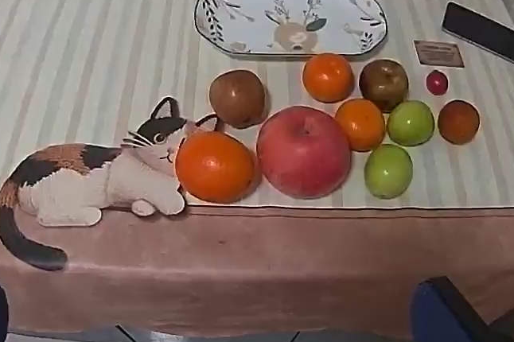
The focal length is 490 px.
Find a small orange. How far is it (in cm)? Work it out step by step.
Location: (361, 118)
Opposite edges: (348, 98), (375, 146)
Size in pixels = sqrt((375 - 348)**2 + (146 - 98)**2) = 55 px
Actual size ~ 6.4 cm
Depth = focal length * actual size / size in pixels = 490 * 6.4 / 55 = 57.0 cm
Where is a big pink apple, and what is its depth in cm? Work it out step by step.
Location: (304, 150)
Opposite edges: (288, 107), (318, 197)
Size in pixels = sqrt((318 - 288)**2 + (197 - 107)**2) = 95 px
Actual size ~ 10.0 cm
Depth = focal length * actual size / size in pixels = 490 * 10.0 / 95 = 51.6 cm
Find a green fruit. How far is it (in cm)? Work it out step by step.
Location: (387, 172)
Opposite edges: (388, 144), (388, 198)
Size in pixels = 198 - 144 = 54 px
Actual size ~ 5.9 cm
Depth = focal length * actual size / size in pixels = 490 * 5.9 / 54 = 53.5 cm
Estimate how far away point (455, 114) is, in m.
0.543
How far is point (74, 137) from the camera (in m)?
0.587
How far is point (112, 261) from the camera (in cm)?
49.7
